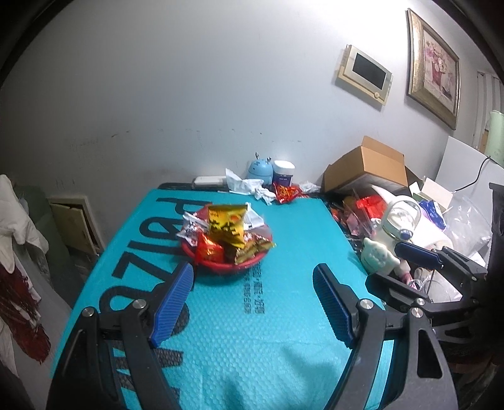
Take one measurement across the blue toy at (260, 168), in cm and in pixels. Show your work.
Physical size ≈ 7.8 cm
Endpoints: (250, 165), (272, 172)
Size in pixels = sqrt((272 - 250)^2 + (172 - 165)^2) = 23 px
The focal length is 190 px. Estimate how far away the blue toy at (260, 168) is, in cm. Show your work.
Depth = focal length * physical size / size in pixels = 190 * 7.8 / 23 = 64.4 cm
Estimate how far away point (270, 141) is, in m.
0.635
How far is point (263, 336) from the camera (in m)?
0.258
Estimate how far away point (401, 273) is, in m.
0.366
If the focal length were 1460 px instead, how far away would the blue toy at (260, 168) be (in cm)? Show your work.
Depth = focal length * physical size / size in pixels = 1460 * 7.8 / 23 = 495.1 cm
